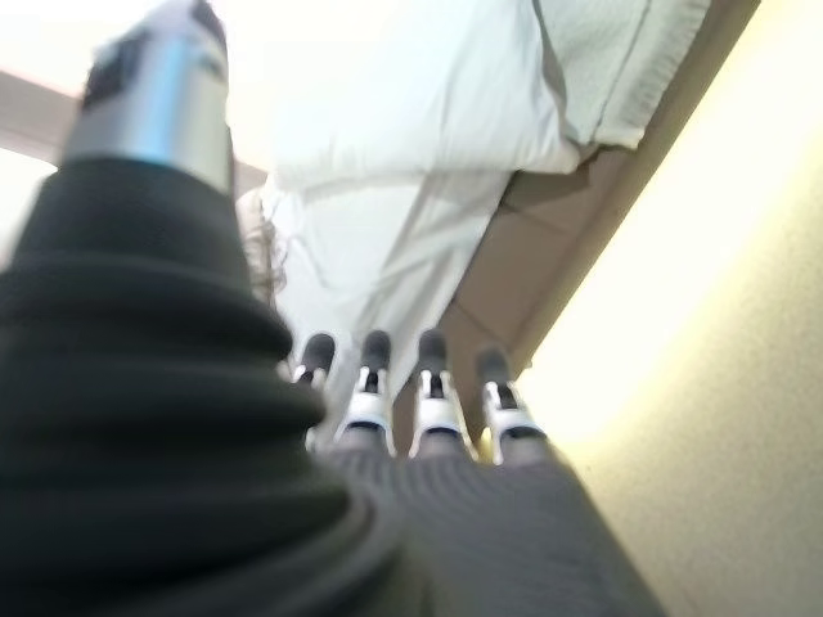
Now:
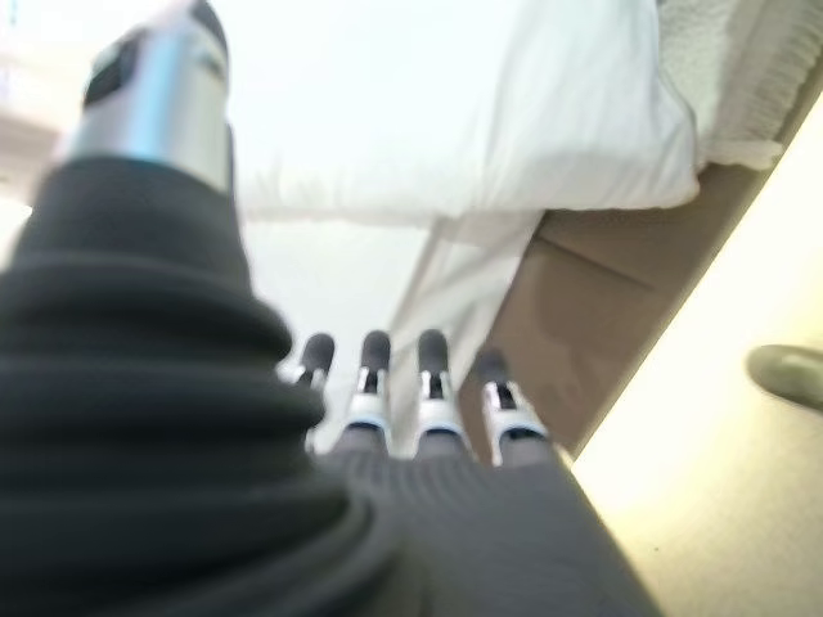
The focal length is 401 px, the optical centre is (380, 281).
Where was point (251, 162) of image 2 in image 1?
[314, 143]
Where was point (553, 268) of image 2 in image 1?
[513, 226]
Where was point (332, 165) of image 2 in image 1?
[361, 140]
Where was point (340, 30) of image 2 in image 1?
[376, 53]
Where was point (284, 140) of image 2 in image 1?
[336, 126]
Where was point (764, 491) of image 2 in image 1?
[669, 418]
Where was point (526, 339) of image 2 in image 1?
[489, 280]
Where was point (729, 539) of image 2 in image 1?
[639, 457]
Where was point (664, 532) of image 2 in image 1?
[591, 453]
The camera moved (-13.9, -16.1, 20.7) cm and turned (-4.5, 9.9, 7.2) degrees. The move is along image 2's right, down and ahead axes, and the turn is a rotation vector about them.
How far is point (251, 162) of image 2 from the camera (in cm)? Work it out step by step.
Same point in image 1: (314, 143)
Lens distortion: small
Corrected for the turn = (314, 143) rotated by (4.5, -9.9, -7.2) degrees = (216, 114)
Disparity in y = 114 - 162 = -48 px
Pixels from centre = 114 - 281 = -167 px
Depth = (focal length · move down - pixels from centre · move ahead) / disparity = (401 · (-16.1) - (-167) · 20.7) / (-48) = (-6456.1 - (-3456.9)) / (-48) = -2999.2 / (-48) = 62.5 cm
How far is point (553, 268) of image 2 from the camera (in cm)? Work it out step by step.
Same point in image 1: (513, 226)
Lens distortion: small
Corrected for the turn = (513, 226) rotated by (4.5, -9.9, -7.2) degrees = (432, 185)
Disparity in x = 432 - 553 = -121 px
Pixels from centre = 432 - 380 = 52 px
Depth = (focal length · move right - pixels from centre · move ahead) / disparity = (401 · (-13.9) - 52 · 20.7) / (-121) = (-5573.9 - 1076.4) / (-121) = -6650.3 / (-121) = 55.0 cm
